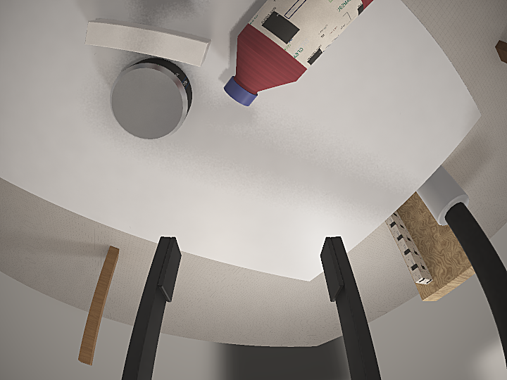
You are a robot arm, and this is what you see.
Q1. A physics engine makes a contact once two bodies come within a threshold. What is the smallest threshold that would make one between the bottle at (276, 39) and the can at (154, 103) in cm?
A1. 3.7

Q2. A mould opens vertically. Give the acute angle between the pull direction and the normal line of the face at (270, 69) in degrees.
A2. 34

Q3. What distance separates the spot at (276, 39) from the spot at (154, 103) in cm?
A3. 12.8

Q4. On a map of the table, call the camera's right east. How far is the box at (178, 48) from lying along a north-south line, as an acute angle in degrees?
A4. 65

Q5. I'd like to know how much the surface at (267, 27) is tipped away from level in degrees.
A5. 39

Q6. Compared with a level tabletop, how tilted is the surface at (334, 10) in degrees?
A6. 13

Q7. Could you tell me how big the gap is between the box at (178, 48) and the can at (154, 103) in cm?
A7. 0.7

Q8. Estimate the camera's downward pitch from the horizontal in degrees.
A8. 49

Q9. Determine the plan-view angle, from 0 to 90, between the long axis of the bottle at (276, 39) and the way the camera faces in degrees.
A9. 41

